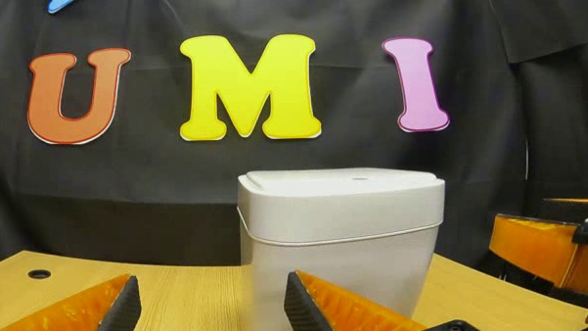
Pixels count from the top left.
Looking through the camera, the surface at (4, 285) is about 35.3cm away.
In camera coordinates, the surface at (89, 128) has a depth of 60.1cm.
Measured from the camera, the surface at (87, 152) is 59.3cm away.
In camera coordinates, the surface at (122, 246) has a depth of 60.6cm.
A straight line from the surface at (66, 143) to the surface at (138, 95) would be 22.1cm long.
